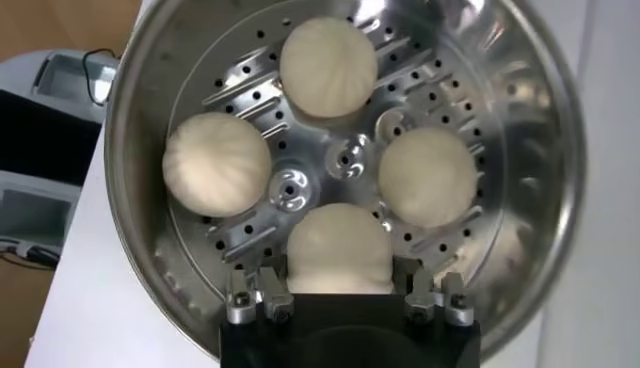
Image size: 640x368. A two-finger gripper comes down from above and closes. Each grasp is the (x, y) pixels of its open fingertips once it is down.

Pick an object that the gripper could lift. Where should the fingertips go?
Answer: [[404, 124], [441, 234]]

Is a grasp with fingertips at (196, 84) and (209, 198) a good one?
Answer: No

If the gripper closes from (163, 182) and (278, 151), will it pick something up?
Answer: No

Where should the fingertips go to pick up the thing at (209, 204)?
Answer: [[220, 110], [223, 225]]

